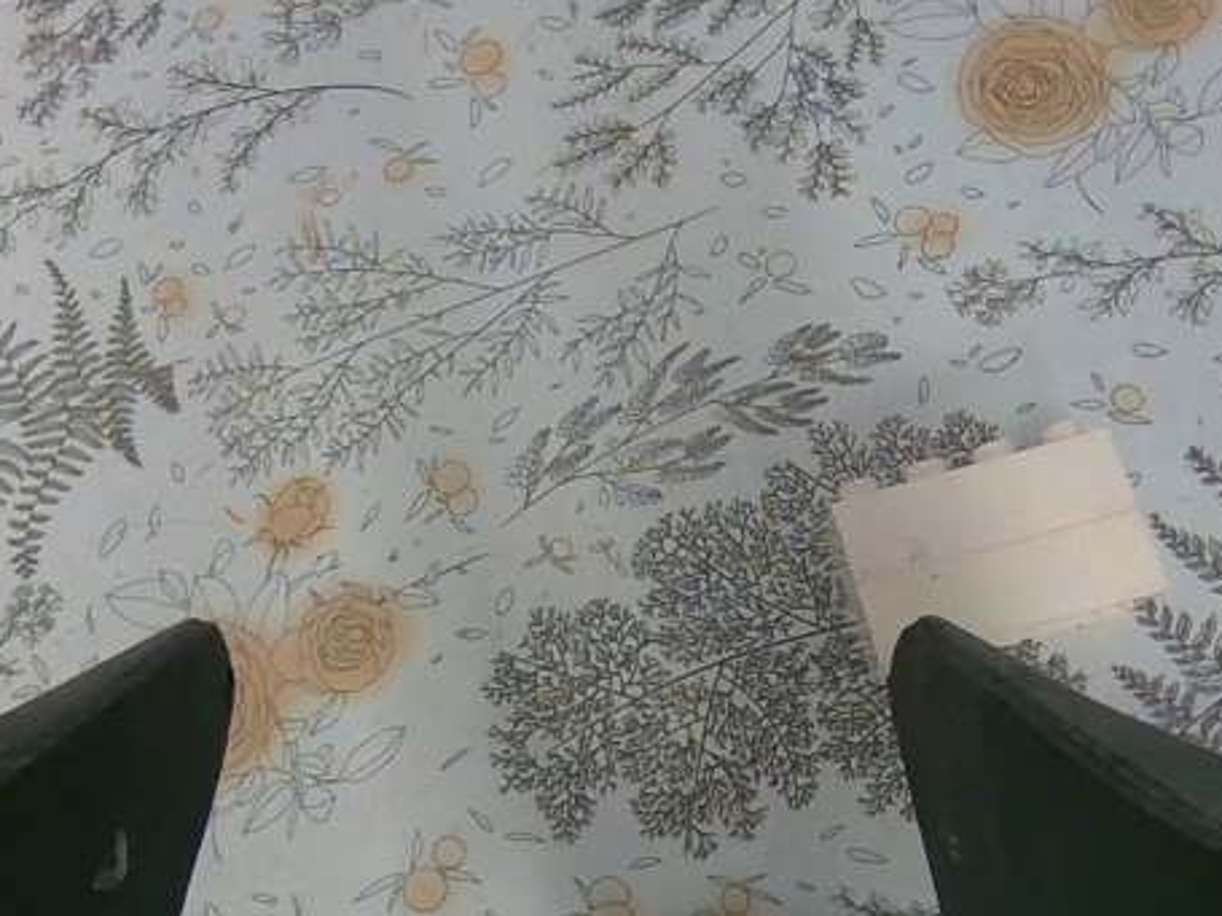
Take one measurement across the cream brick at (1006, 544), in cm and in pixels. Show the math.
True size: about 6.5 cm
Edge pixels: (851, 588), (1138, 508)
Size in pixels = sqrt((1138 - 851)^2 + (588 - 508)^2) = 298 px
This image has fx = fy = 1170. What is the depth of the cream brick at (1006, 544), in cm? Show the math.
Distance = focal length * true size / size in pixels = 1170 * 6.5 / 298 = 25.5 cm
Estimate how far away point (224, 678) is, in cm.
14.6
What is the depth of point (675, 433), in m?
0.309
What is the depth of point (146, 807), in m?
0.120
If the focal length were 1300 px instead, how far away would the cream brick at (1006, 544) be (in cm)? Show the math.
Distance = focal length * true size / size in pixels = 1300 * 6.5 / 298 = 28.4 cm
